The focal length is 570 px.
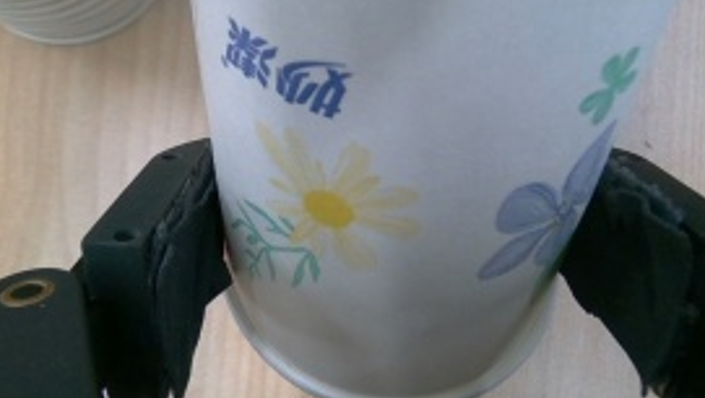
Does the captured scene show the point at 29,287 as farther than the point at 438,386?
No

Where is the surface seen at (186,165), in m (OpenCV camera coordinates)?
(-0.026, -0.005, 0.087)

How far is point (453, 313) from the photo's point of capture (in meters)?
0.081

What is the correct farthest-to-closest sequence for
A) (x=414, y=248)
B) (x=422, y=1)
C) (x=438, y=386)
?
(x=438, y=386) > (x=414, y=248) > (x=422, y=1)

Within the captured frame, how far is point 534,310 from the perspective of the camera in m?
0.092

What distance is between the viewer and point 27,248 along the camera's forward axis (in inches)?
7.09

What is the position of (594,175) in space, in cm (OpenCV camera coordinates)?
(3.1, -0.3, 7.3)

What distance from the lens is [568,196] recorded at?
0.071 metres

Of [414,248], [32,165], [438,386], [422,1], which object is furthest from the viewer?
[32,165]

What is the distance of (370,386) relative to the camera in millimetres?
94

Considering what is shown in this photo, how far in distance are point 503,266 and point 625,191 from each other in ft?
0.071

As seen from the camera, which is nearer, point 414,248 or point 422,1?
point 422,1

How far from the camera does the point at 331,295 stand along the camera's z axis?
0.080m

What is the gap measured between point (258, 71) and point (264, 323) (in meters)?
0.048

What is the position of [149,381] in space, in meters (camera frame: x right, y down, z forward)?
(-0.026, 0.023, 0.073)

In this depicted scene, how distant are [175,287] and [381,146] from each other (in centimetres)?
3.5

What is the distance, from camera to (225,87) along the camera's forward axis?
0.066m

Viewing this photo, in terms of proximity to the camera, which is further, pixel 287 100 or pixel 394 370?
pixel 394 370

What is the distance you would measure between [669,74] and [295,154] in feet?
0.568

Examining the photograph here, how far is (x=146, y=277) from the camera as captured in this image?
0.068 metres

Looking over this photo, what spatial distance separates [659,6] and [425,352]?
0.056 metres

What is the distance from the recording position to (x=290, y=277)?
8.1 centimetres

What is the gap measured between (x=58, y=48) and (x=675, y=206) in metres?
0.185
